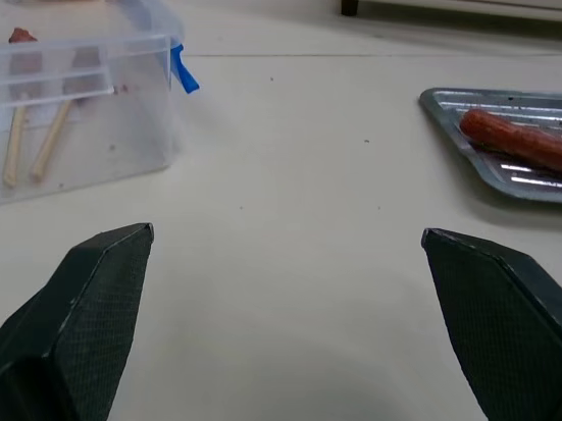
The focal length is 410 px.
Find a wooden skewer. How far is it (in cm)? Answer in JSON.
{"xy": [38, 170], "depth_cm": 17.9}
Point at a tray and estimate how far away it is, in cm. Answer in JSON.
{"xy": [561, 114], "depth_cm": 25.4}
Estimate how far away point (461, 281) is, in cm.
8.5
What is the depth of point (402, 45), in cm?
35.5
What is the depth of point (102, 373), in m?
0.070
